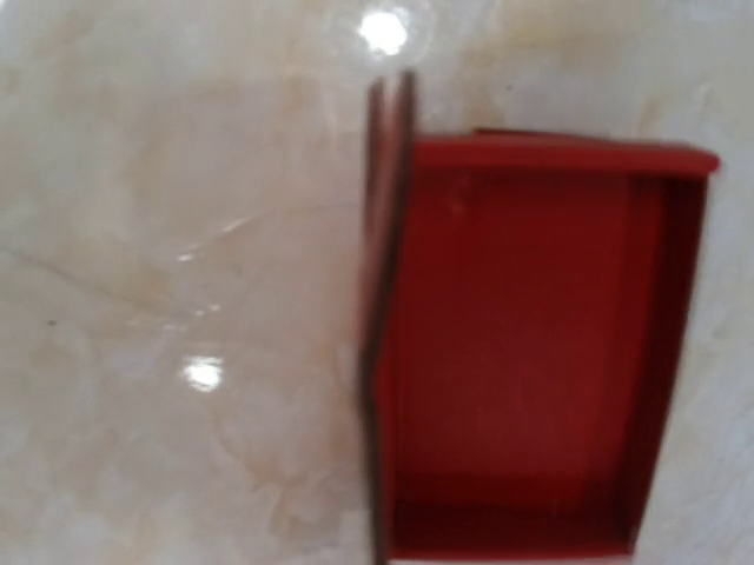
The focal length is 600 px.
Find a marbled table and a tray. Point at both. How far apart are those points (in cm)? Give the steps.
Marbled table: at (178, 234), depth ~ 15.6 cm
Tray: at (529, 354), depth ~ 17.5 cm
Gap in the image plane ~ 10.4 cm
Depth gap = 17.5 - 15.6 = 1.9 cm
Distance = sqrt(gap in the image plane**2 + depth gap**2) = sqrt(10.4**2 + 1.9**2) = 10.6 cm
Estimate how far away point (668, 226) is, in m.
0.151
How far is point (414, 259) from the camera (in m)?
0.166
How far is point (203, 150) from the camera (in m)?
0.150
